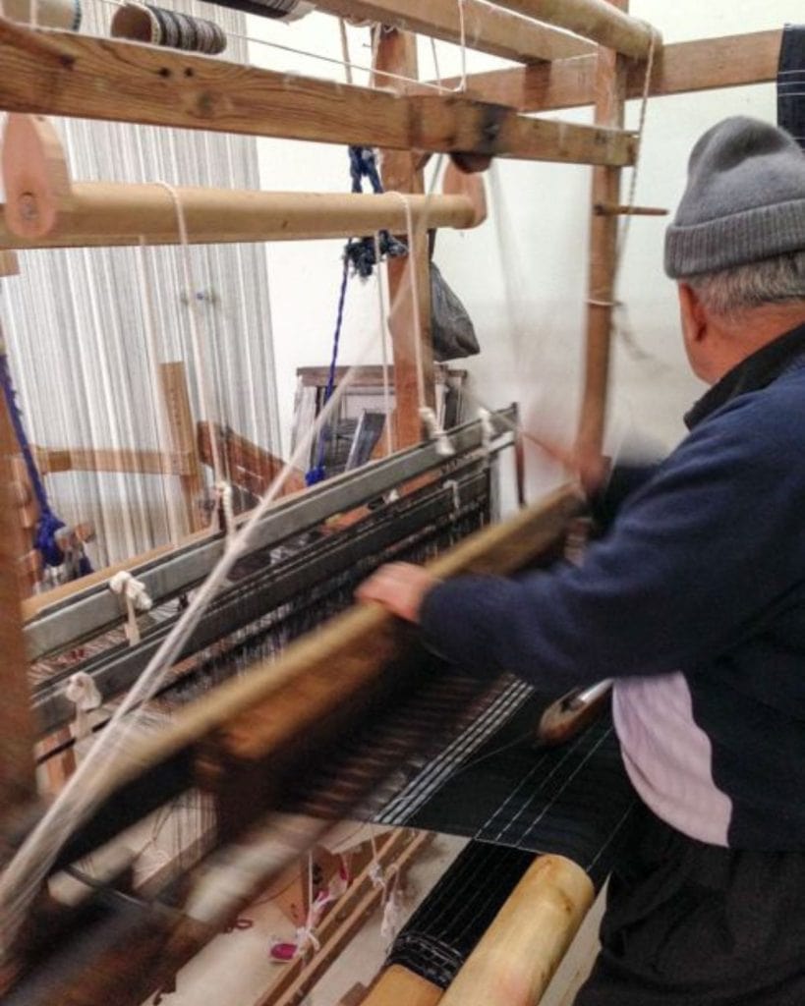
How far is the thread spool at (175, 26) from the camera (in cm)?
102.1
